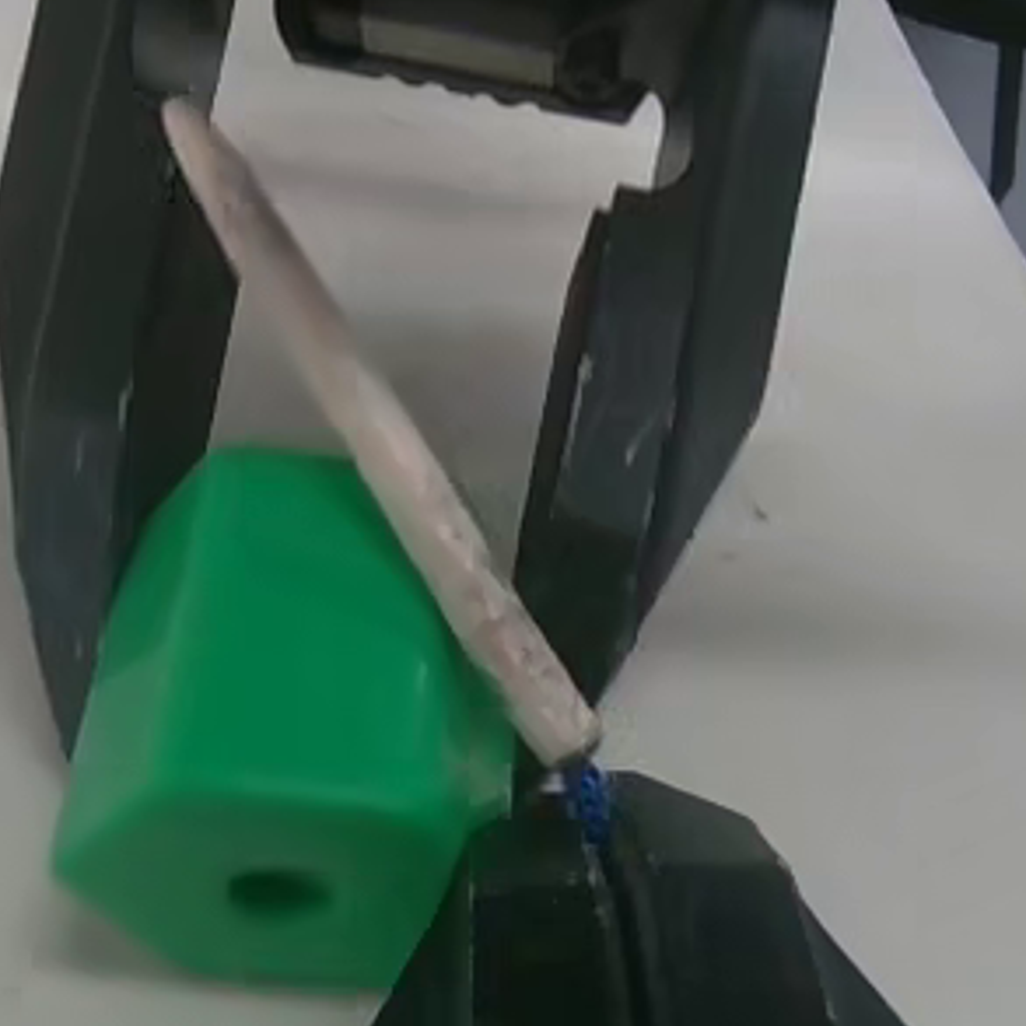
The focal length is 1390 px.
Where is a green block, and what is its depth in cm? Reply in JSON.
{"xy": [295, 751], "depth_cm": 8.6}
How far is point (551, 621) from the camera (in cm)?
10.3
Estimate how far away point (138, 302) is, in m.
0.107
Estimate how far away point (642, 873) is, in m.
0.075
